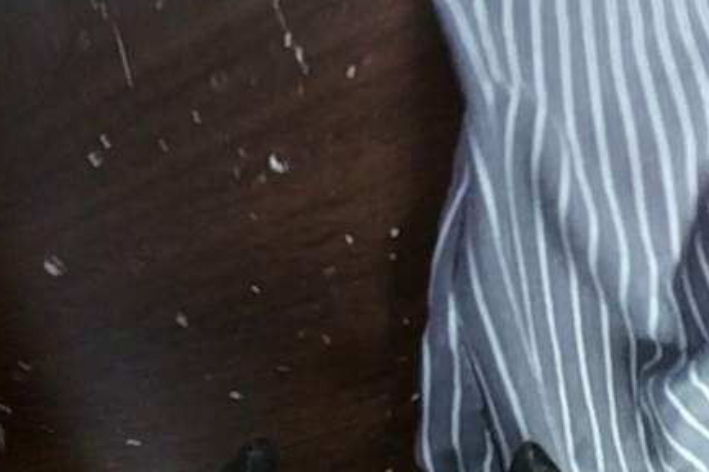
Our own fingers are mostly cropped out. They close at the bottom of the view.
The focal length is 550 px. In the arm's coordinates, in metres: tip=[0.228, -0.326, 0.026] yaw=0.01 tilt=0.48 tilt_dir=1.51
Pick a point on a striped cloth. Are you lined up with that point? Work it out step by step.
Striped cloth: pixel (645, 202)
Where the gripper would land: (389, 430)
Gap right in the image ≈ 0.054 m
Gap up in the image ≈ 0.049 m
Image right, in the arm's axes = (cos(yaw), sin(yaw)) = (cos(0.01), sin(0.01)) = (1.000, 0.010)
Image up, in the arm's axes = (-sin(yaw), cos(yaw)) = (-0.010, 1.000)
Move = gap right × image right + gap up × image up = 0.054 × (1.000, 0.010) + 0.049 × (-0.010, 1.000) = (0.054, 0.050) m
Goal = tip + move = (0.228, -0.326) + (0.054, 0.050) = (0.282, -0.276) m
Length of the move = √(0.054² + 0.050²) = 0.074 m
Lined up (within 0.02 m)? 0.074 ≥ 0.02, so no
